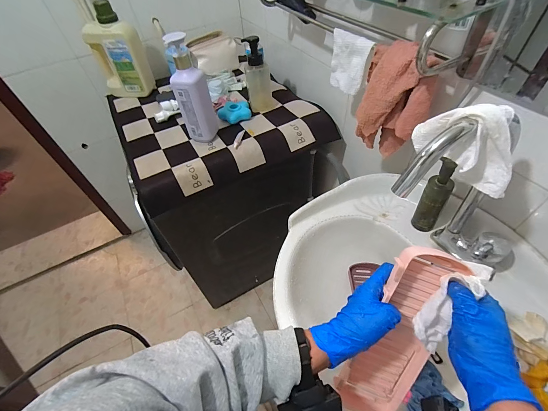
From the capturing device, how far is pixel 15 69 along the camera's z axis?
84.9 cm

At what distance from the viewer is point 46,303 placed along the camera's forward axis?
1296mm

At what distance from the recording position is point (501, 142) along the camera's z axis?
0.318 meters

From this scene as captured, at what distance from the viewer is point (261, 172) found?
837mm

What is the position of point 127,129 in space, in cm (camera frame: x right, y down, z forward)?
(-44.5, -23.2, 80.9)

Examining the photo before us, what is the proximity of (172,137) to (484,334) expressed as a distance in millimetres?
803

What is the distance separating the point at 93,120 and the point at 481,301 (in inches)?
52.99

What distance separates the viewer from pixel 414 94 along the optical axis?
465mm

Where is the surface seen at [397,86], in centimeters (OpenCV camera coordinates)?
(21.4, -20.5, 46.1)

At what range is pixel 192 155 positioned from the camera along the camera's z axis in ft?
2.397

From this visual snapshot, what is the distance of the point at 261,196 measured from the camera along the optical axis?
897 mm

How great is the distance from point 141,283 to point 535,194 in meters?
1.536

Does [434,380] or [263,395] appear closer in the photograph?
[263,395]

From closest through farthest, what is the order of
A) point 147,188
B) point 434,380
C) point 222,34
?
point 434,380, point 147,188, point 222,34

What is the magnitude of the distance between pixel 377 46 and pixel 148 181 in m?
0.588

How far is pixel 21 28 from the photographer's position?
0.814 metres

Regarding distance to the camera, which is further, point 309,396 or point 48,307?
point 48,307

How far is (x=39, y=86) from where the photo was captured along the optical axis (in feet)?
2.980

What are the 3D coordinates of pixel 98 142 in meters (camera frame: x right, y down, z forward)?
(-0.766, -0.275, 1.163)

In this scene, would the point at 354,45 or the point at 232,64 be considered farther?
the point at 232,64

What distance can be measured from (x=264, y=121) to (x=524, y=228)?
2.104 feet

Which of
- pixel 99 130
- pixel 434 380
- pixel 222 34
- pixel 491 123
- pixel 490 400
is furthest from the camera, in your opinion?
pixel 99 130

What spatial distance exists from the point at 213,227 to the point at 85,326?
0.939 meters
